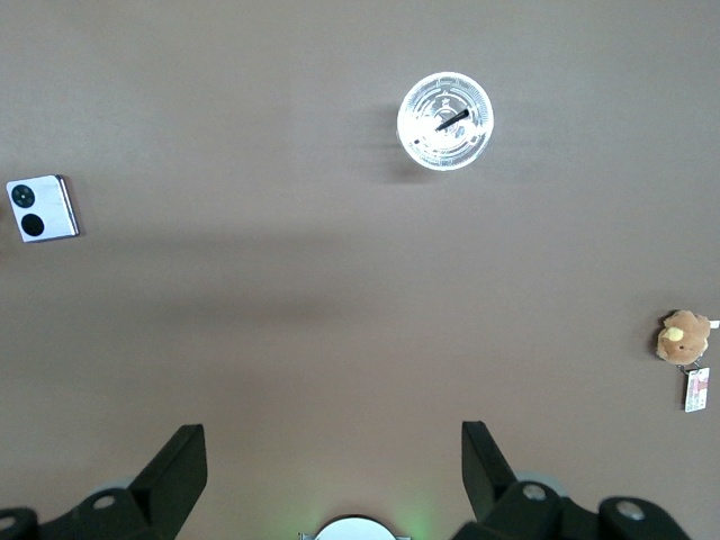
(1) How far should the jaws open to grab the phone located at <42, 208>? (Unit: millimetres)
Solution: around 84 mm
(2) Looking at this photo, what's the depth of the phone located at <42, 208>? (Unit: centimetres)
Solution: around 60.7 cm
